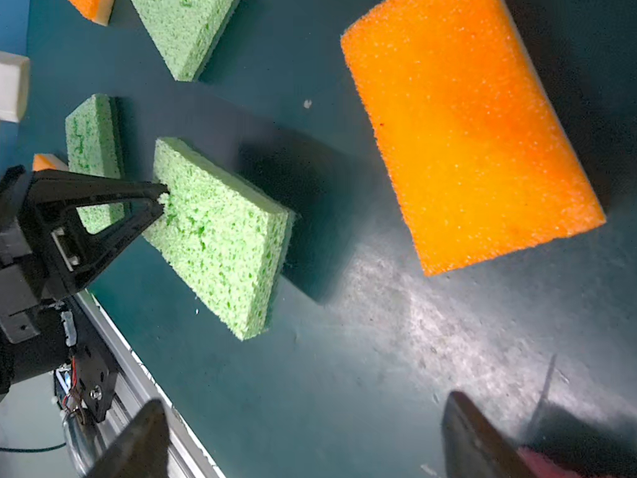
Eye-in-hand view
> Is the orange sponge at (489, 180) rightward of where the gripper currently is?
yes
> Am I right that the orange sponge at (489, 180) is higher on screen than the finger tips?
yes
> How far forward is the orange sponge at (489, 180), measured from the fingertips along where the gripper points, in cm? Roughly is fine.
8
